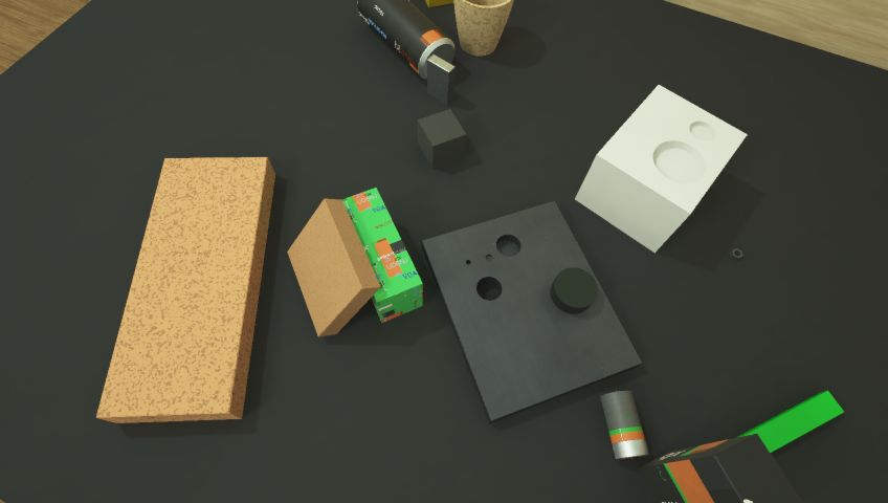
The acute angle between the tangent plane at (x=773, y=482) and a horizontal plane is 0 deg.
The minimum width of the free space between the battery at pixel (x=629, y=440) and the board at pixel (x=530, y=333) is 0.012m.
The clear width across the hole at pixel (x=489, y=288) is 0.024m.
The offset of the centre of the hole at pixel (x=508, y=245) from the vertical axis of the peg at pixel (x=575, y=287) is 0.074m.
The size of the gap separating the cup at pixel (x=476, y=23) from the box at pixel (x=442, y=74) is 0.064m.
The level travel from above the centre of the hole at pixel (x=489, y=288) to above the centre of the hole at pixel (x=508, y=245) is 0.050m.
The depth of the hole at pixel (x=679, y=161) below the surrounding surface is 0.009m.
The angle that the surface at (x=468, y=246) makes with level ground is 0 deg.
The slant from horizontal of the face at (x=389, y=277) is 0 deg.
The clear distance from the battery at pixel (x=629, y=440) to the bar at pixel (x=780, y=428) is 0.074m.
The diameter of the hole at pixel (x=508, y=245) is 0.024m.
